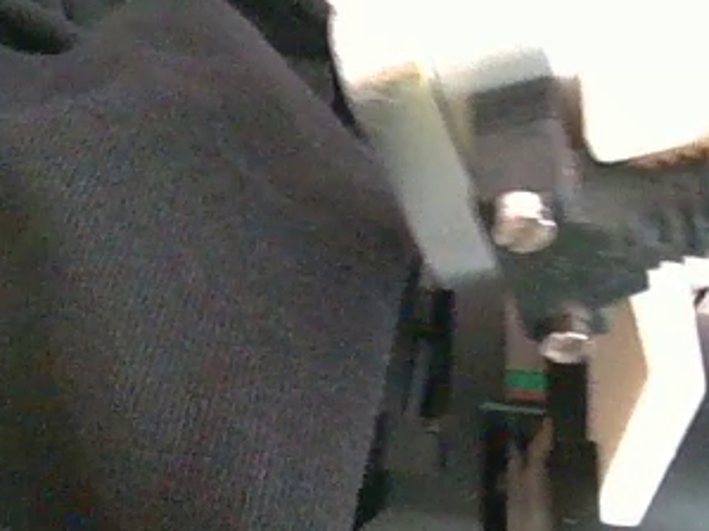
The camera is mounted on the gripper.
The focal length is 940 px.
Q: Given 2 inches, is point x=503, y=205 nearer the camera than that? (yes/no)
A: no
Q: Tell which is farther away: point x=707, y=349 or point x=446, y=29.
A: point x=707, y=349
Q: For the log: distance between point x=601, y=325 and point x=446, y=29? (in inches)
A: 1.6
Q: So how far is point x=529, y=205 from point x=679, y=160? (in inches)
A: 0.6
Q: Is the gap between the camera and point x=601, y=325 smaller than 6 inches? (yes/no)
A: yes
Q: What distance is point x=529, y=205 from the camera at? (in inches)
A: 3.7
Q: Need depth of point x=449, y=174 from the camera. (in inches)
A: 3.7
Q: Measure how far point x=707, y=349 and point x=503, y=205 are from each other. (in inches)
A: 2.9
